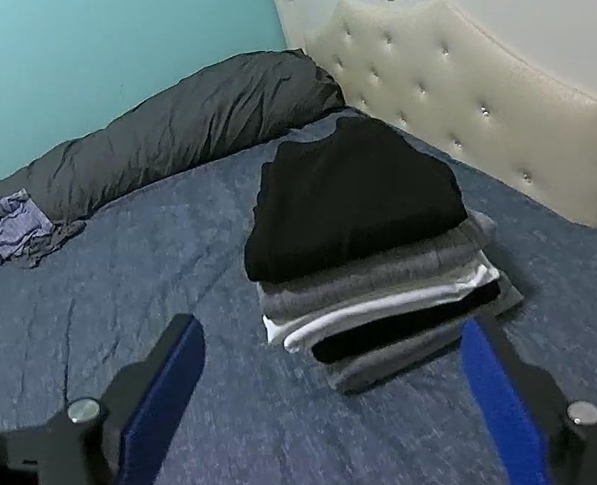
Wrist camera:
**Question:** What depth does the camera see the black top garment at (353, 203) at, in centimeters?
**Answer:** 45.6 centimeters

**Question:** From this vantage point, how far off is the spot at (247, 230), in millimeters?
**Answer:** 937 millimeters

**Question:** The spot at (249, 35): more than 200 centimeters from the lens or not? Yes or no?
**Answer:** no

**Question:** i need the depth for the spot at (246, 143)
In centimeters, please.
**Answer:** 125.5 centimeters

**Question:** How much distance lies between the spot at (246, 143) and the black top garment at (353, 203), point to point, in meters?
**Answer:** 0.860 meters

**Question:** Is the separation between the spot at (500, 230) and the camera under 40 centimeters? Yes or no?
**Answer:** no

